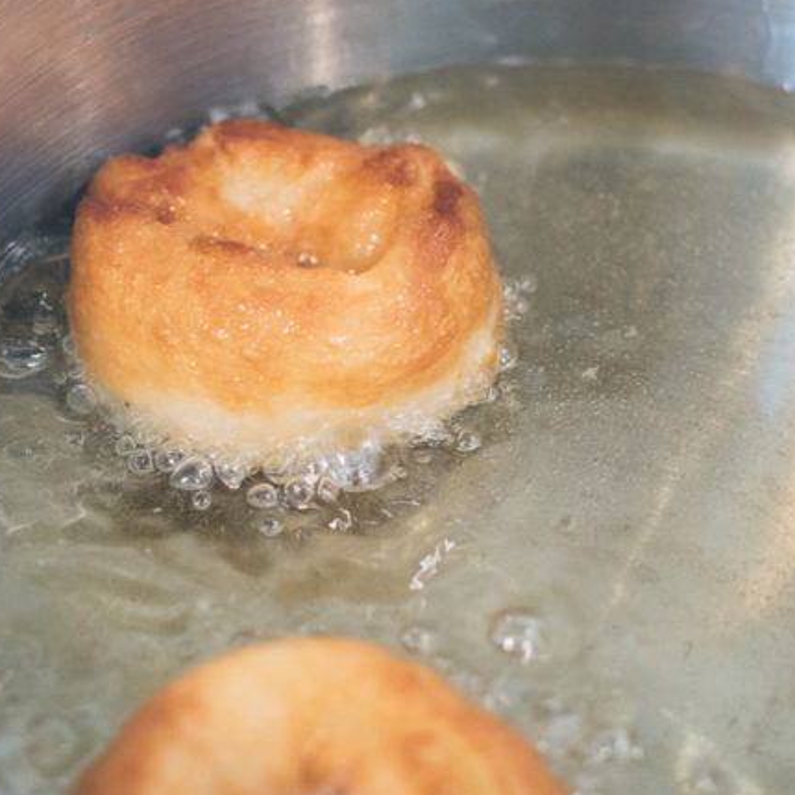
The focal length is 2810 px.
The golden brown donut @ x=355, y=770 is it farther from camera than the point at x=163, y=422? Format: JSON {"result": false}
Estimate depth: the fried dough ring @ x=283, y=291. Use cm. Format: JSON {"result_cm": 48.3}
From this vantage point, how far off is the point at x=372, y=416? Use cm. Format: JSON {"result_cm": 49.3}
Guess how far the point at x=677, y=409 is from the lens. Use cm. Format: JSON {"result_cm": 51.7}
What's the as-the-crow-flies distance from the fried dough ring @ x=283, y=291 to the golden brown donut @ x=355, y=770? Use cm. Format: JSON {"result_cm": 9.5}
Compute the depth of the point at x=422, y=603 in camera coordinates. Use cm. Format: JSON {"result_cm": 47.6}
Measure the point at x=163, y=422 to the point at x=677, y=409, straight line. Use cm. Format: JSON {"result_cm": 9.6}
